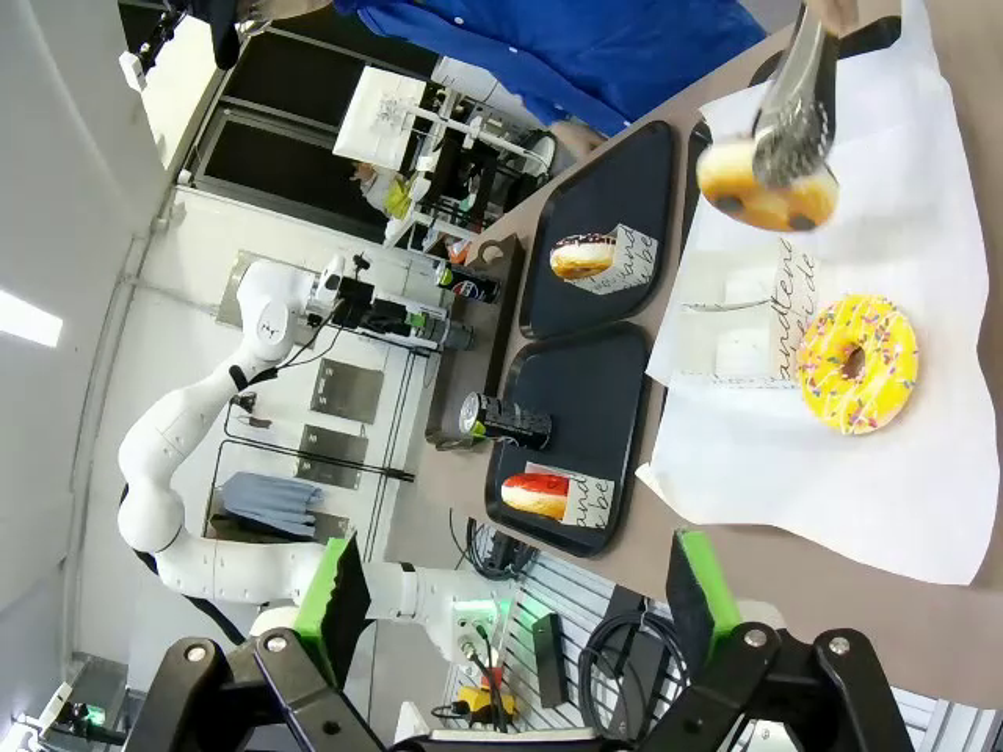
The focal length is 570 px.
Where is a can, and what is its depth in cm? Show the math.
Pixel: (496, 419)
Edges: (461, 410), (548, 435)
Apparent size = sqrt((548 - 461)^2 + (435 - 410)^2) = 91 px
Real size: about 11.9 cm
Depth = focal length * real size / apparent size = 570 * 11.9 / 91 = 74.5 cm
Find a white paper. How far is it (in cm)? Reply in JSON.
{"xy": [900, 497], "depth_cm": 28.5}
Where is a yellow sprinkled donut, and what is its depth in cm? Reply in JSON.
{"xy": [865, 325], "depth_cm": 31.2}
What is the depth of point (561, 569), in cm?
89.4
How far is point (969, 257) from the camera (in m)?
0.261
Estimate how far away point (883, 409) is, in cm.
29.5
